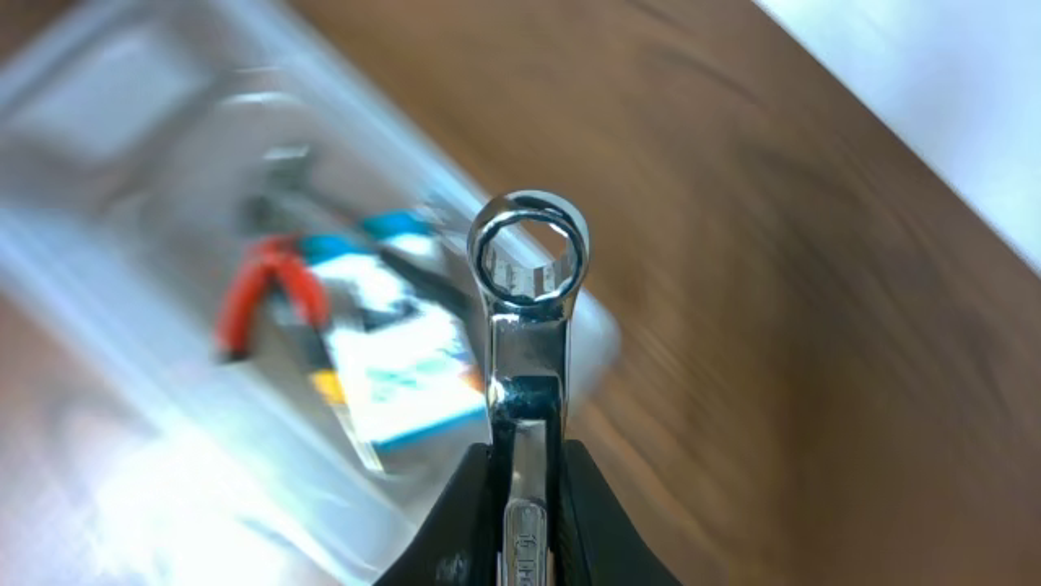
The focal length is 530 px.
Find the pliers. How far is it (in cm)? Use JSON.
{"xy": [272, 269], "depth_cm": 35.3}
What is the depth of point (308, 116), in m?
0.38
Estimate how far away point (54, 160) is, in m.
0.36
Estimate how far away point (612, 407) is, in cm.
37.2
